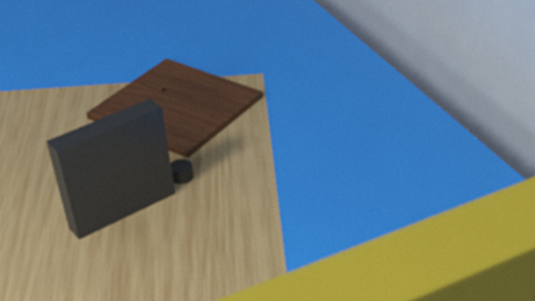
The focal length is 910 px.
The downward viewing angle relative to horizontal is 36°.
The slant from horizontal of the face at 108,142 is 90°.
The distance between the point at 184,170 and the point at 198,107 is 5 inches.
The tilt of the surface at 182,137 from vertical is 90°.
